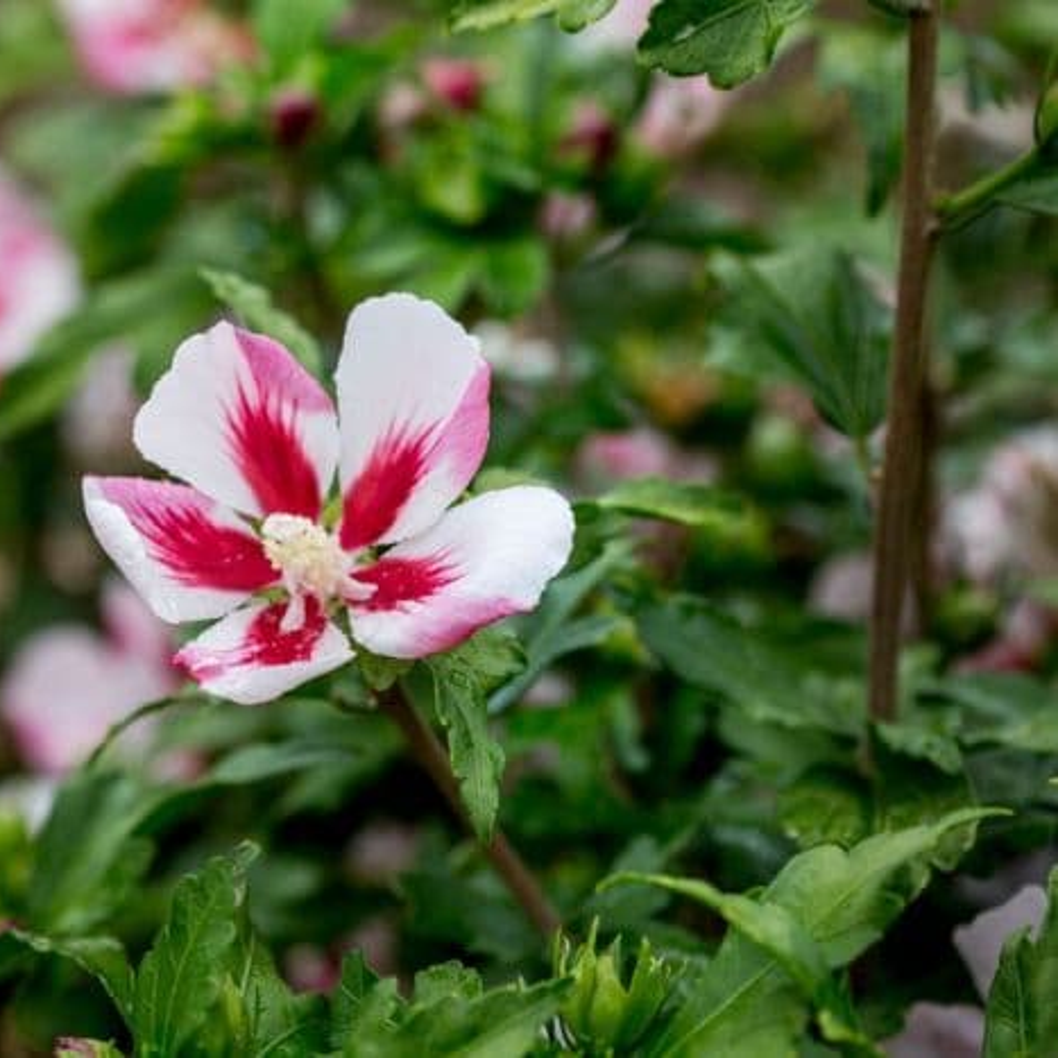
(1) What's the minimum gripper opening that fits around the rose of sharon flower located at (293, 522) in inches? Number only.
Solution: 3.1
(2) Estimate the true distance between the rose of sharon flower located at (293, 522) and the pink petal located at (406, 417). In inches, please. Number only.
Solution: 1.0
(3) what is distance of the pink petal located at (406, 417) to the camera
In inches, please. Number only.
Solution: 21.7
